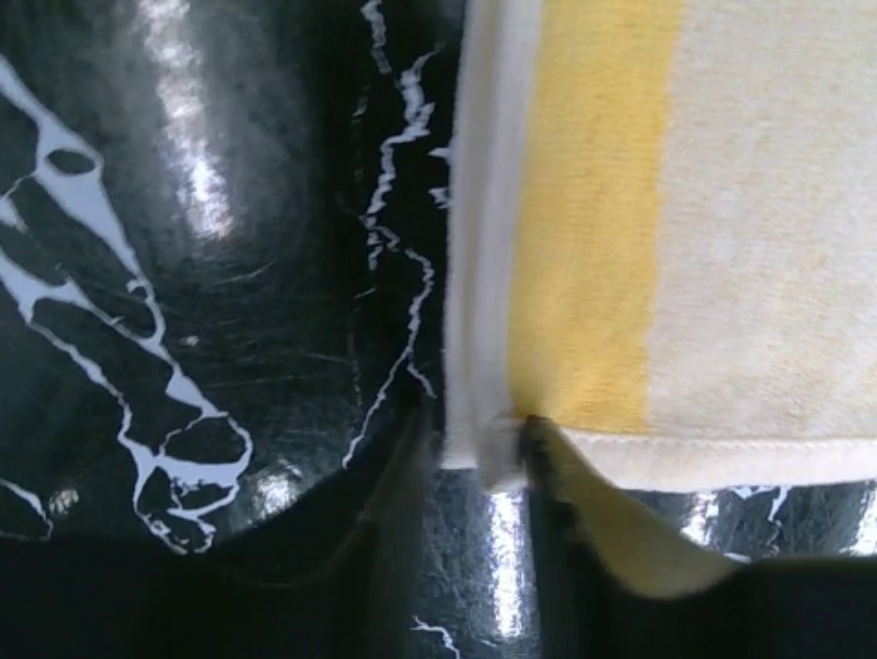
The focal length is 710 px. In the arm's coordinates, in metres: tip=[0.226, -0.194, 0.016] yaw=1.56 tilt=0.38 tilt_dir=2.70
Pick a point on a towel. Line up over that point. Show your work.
Towel: at (759, 214)
Spot straight below the gripper: (474, 436)
Offset right in the image ≈ 0.054 m
Offset up in the image ≈ 0.047 m
Image right, in the arm's axes = (cos(yaw), sin(yaw)) = (cos(1.56), sin(1.56)) = (0.011, 1.000)
Image up, in the arm's axes = (-sin(yaw), cos(yaw)) = (-1.000, 0.011)
Move = offset right * image right + offset up * image up = 0.054 * (0.011, 1.000) + 0.047 * (-1.000, 0.011) = (-0.046, 0.055) m
Target = tip + move = (0.226, -0.194) + (-0.046, 0.055) = (0.180, -0.139) m
Length of the move = sqrt((-0.046)^2 + 0.055^2) = 0.072 m
Lined up already (within 0.02 m)? 0.072 >= 0.02, so no
